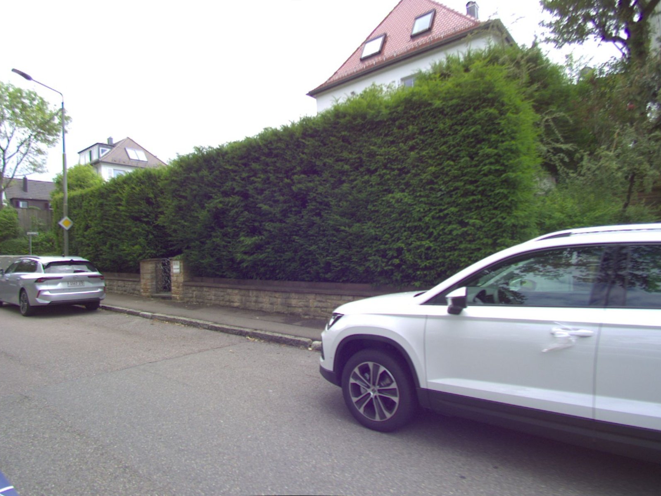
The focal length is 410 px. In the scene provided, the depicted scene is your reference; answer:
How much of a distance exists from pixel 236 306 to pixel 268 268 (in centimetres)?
129

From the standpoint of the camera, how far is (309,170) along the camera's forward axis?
855 centimetres

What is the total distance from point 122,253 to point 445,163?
10.4 m

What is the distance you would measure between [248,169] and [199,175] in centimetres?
185

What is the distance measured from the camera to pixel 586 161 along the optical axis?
20.5 ft

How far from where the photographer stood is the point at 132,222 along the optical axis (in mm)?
12462

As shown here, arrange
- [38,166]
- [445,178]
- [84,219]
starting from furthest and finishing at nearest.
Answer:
[38,166]
[84,219]
[445,178]

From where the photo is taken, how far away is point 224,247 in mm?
9932

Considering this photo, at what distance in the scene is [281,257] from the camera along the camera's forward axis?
29.0ft

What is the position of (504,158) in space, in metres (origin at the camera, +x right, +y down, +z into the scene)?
(2.53, -1.27, 6.23)

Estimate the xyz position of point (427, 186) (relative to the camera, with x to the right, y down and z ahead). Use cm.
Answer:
(158, -97, 689)

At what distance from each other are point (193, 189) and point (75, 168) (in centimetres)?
2820

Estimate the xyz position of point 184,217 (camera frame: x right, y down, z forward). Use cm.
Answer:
(-418, -85, 1148)

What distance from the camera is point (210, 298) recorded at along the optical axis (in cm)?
1028

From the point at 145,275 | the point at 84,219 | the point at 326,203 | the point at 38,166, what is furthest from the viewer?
the point at 38,166

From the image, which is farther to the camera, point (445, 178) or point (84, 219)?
point (84, 219)

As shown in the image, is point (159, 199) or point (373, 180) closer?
point (373, 180)

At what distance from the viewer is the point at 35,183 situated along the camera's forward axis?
6276 centimetres

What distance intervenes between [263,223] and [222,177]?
184cm

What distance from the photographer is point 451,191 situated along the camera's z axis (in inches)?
262

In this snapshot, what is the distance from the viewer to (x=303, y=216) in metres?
8.61

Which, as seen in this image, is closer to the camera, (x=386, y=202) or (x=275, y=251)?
(x=386, y=202)

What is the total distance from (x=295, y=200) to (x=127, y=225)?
6759 millimetres
